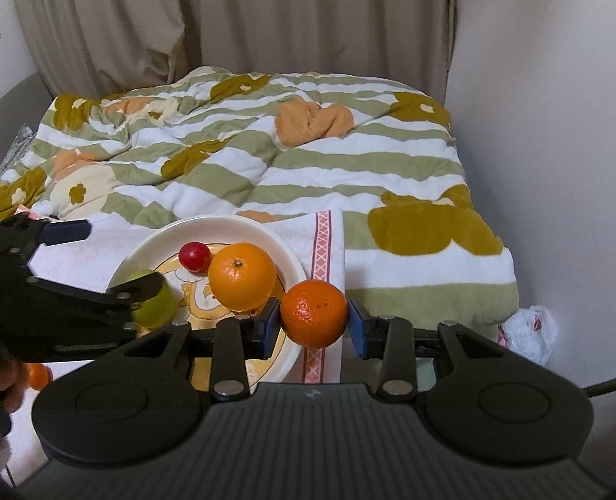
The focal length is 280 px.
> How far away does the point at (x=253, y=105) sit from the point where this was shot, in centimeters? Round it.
About 86 centimeters
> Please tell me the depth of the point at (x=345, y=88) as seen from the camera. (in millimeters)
About 925 millimeters
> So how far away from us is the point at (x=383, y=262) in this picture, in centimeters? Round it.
About 41 centimeters
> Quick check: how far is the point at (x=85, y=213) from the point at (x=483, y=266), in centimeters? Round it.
About 91 centimeters
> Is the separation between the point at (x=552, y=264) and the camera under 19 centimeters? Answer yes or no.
No
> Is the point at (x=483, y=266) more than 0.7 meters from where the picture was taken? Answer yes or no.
No
